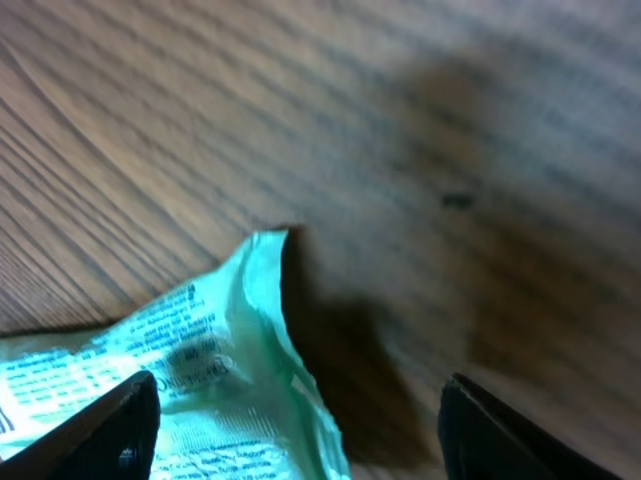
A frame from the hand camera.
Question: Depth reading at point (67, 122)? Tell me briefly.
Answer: It's roughly 125 millimetres from the lens.

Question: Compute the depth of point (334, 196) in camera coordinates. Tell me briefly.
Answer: Approximately 110 millimetres.

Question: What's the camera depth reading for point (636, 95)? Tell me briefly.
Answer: Close to 91 millimetres.

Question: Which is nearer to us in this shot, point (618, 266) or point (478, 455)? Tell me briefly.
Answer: The nearer one is point (478, 455).

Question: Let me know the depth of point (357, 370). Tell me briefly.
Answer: Looks like 118 millimetres.

